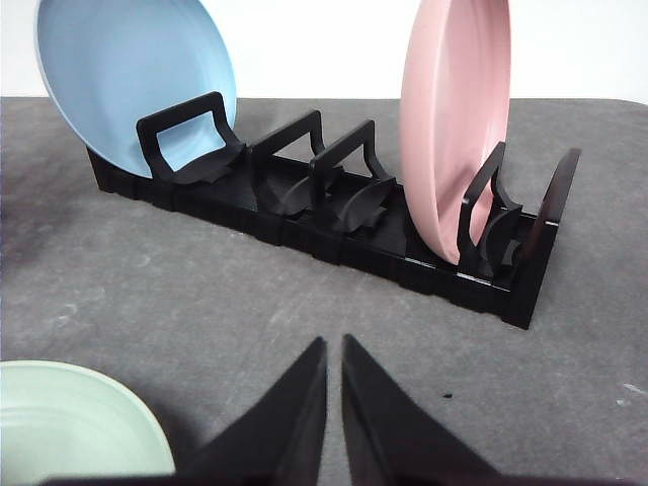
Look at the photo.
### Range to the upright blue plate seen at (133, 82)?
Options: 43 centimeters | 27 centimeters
43 centimeters

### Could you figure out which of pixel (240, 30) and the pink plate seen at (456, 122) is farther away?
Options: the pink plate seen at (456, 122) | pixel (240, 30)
pixel (240, 30)

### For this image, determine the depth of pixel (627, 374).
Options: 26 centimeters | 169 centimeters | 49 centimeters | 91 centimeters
26 centimeters

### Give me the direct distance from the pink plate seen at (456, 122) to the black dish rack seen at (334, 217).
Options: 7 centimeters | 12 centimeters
12 centimeters

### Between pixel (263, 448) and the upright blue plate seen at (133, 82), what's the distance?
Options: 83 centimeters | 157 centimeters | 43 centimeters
43 centimeters

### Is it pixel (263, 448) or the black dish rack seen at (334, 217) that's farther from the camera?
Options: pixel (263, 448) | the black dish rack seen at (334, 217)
the black dish rack seen at (334, 217)

